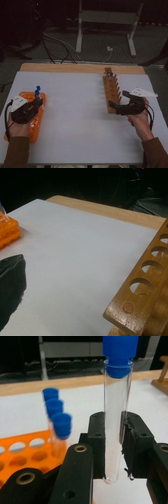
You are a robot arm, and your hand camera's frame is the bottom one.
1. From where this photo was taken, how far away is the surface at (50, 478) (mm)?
69 millimeters.
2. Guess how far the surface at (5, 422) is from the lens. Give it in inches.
11.6 inches.
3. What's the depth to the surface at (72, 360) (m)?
2.212 meters.
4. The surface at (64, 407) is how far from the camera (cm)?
33.9 centimeters.
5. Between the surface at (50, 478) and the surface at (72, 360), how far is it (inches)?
91.5 inches.
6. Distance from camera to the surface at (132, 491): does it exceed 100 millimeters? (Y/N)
Y.
